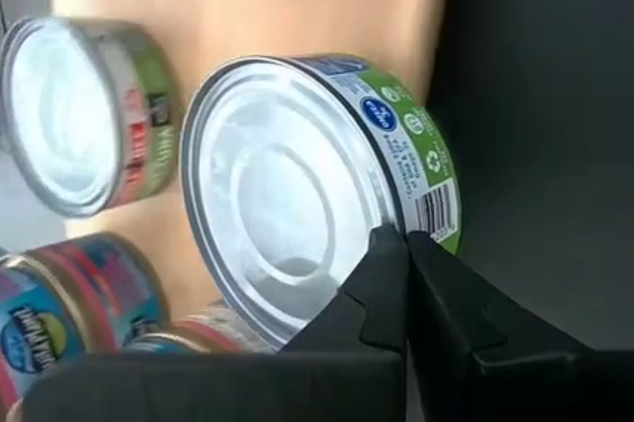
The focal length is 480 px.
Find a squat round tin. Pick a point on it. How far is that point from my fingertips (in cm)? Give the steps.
Where the fingertips would meet: at (402, 260), depth ≈ 11.0 cm
Squat round tin: at (85, 89), depth ≈ 18.7 cm
Ahead = object depth − fingertip depth = 18.7 − 11.0 = 7.7 cm
Right of the fingertips ≈ -11.7 cm
Down from the fingertips ≈ -5.3 cm
Distance = √(ahead² + right² + down²) = √(7.7² + (-11.7)² + (-5.3)²) = 15.0 cm
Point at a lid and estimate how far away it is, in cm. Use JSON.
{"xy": [286, 185], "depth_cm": 12.7}
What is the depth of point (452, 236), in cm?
13.1
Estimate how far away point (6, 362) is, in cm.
18.3
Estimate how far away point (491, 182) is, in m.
0.189
